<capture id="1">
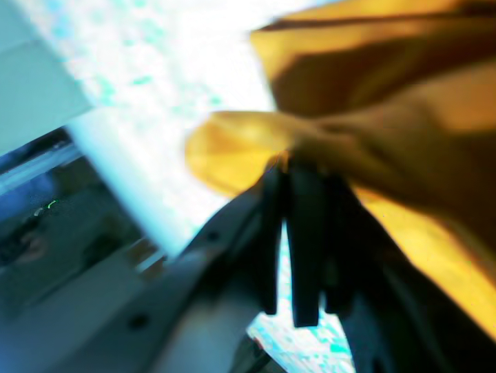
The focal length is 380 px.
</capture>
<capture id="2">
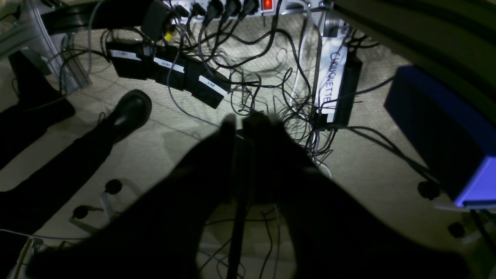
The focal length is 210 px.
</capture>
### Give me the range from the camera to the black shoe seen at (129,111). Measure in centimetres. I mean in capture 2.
Approximately 75.0 centimetres.

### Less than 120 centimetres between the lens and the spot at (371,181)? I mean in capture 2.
Yes.

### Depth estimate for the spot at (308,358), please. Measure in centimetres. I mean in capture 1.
Approximately 55.9 centimetres.

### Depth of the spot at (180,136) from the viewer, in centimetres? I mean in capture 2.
Approximately 87.4 centimetres.

